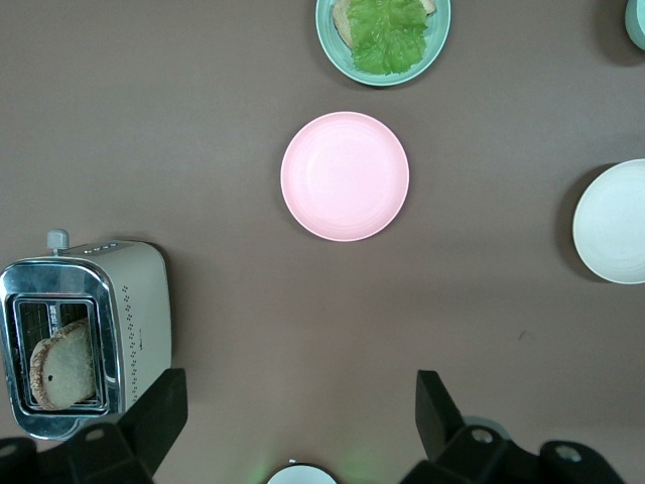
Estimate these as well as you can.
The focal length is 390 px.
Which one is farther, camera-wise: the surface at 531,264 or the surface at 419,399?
surface at 531,264

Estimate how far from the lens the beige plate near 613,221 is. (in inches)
24.5

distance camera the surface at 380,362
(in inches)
26.9

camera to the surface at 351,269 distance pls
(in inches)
26.0

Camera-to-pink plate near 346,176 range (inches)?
24.9

